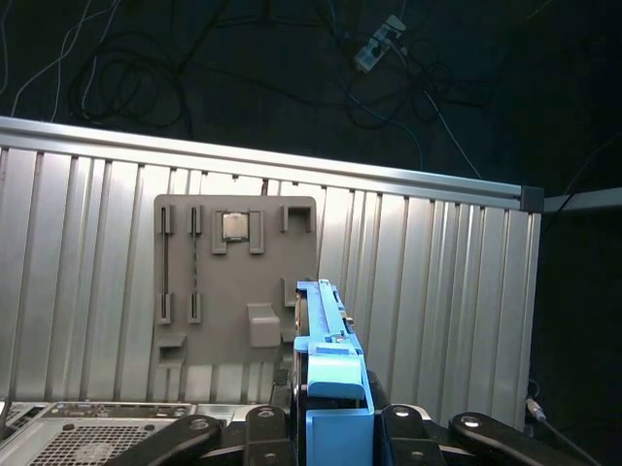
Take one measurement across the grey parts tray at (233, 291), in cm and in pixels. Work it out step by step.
Physical size ≈ 21.6 cm
Edges: (234, 363), (236, 196)
Size in the image = √((236 - 234)² + (363 - 196)²) = 167 px
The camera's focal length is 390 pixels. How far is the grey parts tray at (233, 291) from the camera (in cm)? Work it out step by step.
Distance = focal length × physical size / size in the image = 390 × 21.6 / 167 = 50.4 cm
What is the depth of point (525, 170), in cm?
147.8
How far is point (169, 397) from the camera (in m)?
0.488
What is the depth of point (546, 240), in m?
1.488
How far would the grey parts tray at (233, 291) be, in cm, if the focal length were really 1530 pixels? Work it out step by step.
Distance = focal length × physical size / size in the image = 1530 × 21.6 / 167 = 197.9 cm
